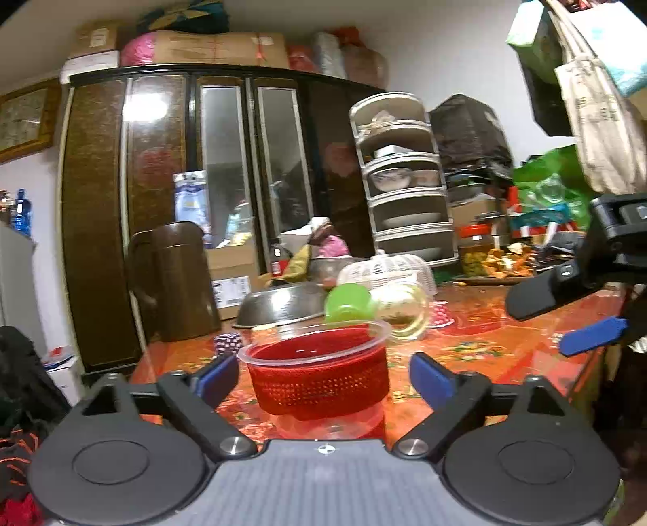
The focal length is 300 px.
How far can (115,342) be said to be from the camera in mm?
1028

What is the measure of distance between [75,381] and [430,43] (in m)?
2.551

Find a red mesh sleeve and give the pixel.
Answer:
(319, 376)

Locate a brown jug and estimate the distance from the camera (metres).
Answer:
[174, 283], 0.597 metres

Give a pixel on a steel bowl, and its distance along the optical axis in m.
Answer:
(282, 304), 0.638 m

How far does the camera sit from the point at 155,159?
1.107m

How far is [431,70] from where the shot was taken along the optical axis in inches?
55.19

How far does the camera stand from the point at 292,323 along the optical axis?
0.606m

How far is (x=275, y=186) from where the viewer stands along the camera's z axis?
4.650ft

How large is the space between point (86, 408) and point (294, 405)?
3.30 inches

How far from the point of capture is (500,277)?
59.9 cm

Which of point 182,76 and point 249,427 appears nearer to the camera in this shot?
point 249,427

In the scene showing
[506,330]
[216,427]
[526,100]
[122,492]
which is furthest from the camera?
[526,100]

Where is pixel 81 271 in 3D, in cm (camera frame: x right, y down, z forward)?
(-100.4, -6.3, 94.9)

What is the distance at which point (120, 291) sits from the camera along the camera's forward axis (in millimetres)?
1045

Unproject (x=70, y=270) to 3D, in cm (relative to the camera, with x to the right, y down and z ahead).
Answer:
(-104.8, -6.5, 92.3)

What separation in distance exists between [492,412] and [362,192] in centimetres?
174.5

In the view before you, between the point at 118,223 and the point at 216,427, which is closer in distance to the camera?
the point at 216,427

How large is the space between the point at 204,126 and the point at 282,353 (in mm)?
1450

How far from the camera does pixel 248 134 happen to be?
52.67 inches
